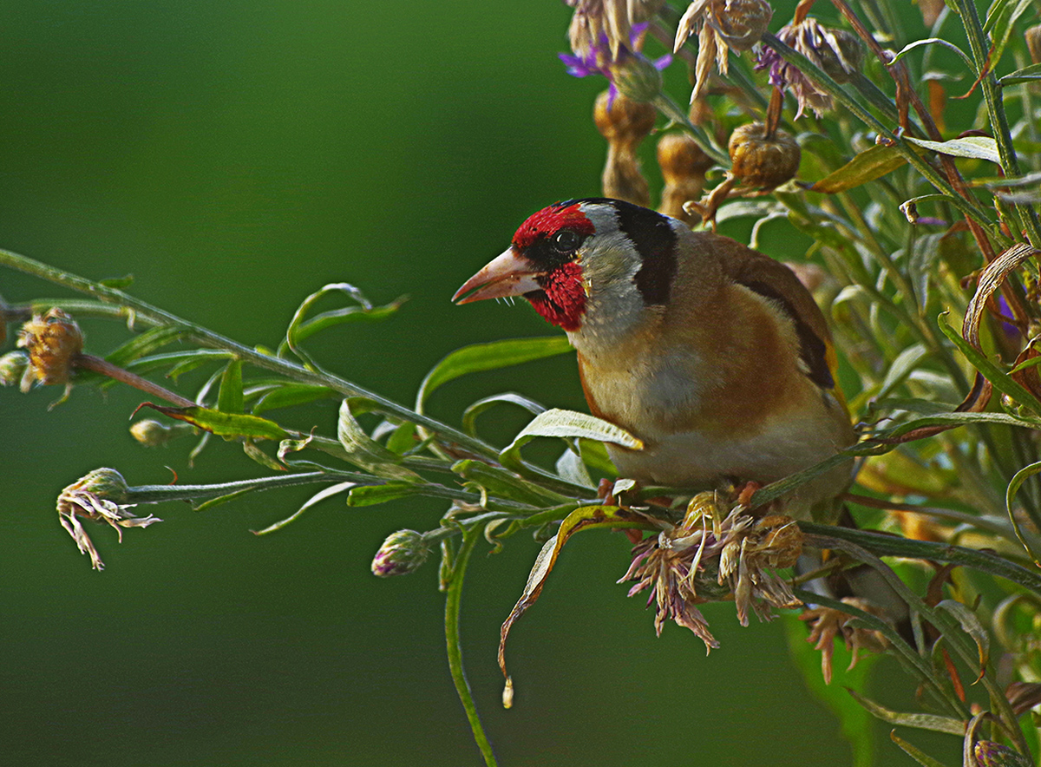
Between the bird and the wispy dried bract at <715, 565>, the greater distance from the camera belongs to the bird.
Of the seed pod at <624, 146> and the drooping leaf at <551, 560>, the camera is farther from the seed pod.
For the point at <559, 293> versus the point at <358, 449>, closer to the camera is the point at <358, 449>.
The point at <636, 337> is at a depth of 32.3 centimeters.
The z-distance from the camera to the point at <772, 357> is 31.9 centimeters.
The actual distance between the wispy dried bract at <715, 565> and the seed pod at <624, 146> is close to 11.7 centimeters.
